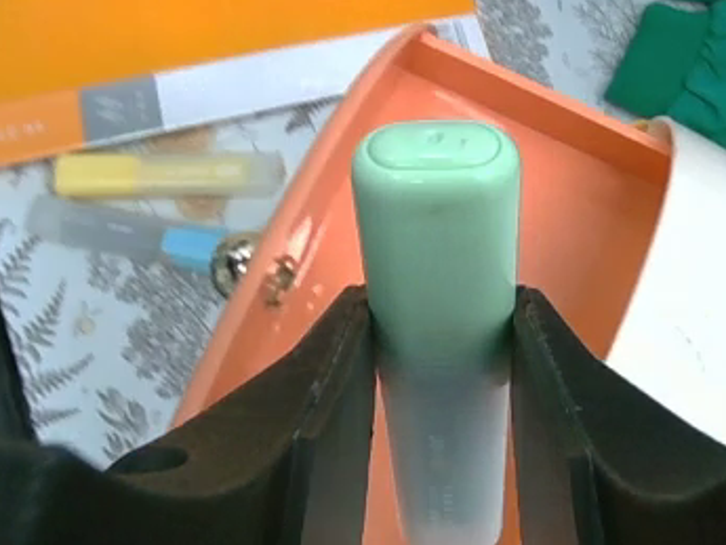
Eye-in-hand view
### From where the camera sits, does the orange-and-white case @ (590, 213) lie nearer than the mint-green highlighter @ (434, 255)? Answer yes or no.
no

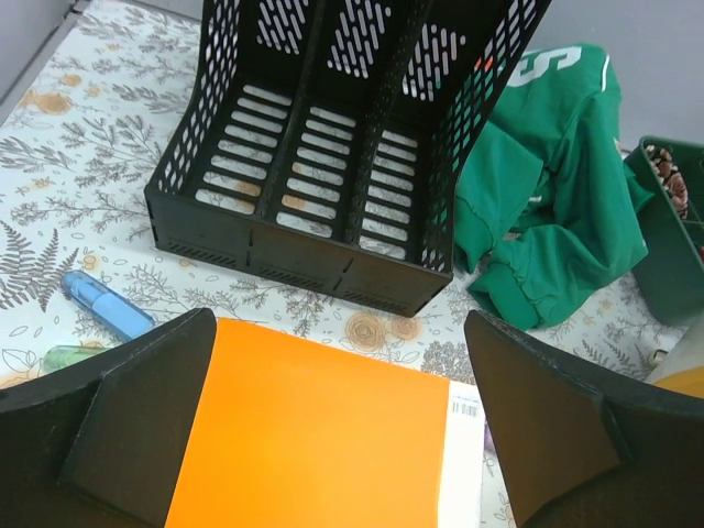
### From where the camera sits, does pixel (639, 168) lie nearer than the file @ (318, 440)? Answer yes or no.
no

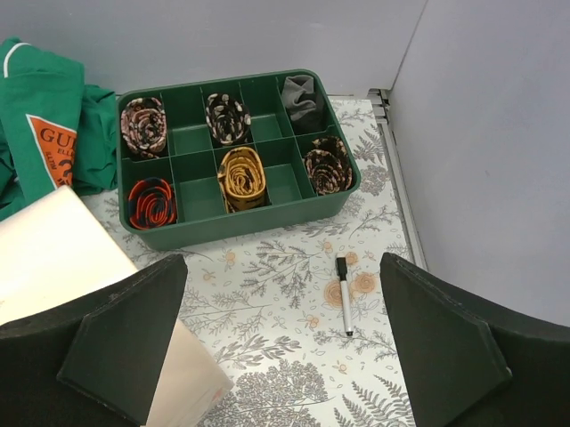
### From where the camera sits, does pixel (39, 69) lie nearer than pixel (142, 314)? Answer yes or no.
no

